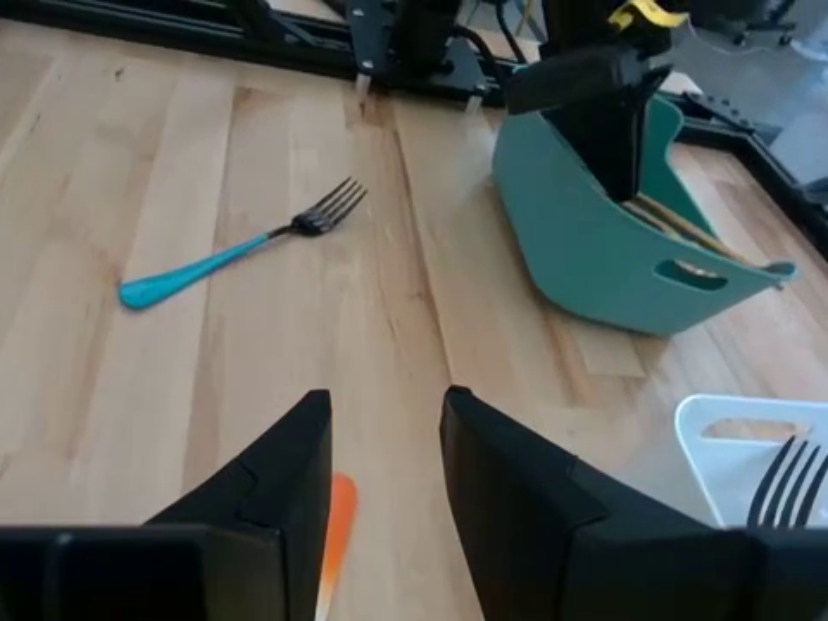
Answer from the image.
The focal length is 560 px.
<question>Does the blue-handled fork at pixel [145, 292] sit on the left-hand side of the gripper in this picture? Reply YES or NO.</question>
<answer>YES.</answer>
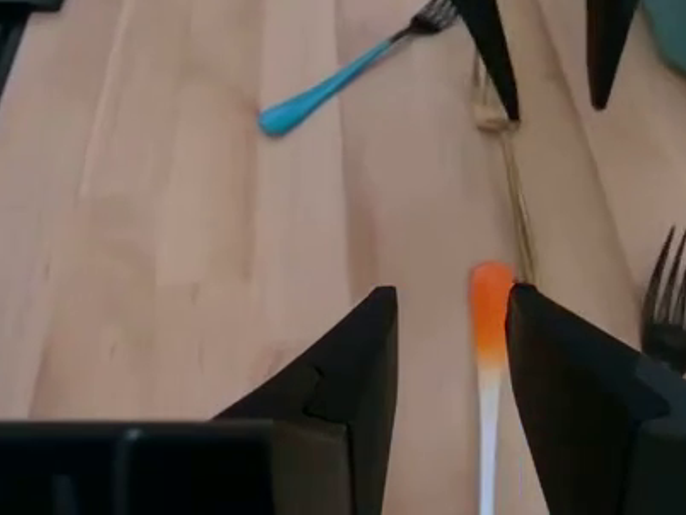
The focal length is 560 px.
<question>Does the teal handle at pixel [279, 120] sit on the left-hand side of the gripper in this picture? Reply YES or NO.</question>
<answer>YES.</answer>
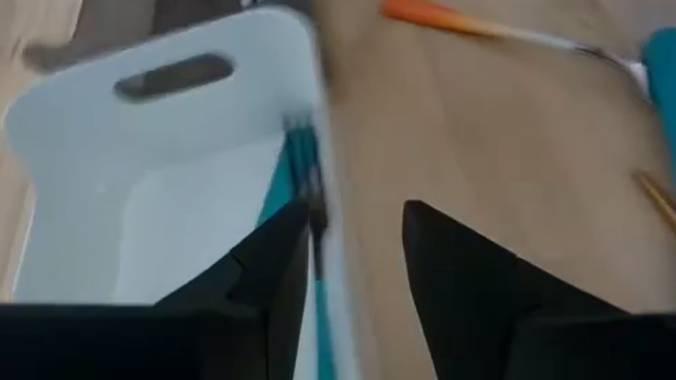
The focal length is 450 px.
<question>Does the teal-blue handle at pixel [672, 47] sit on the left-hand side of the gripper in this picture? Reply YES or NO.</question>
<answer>NO.</answer>
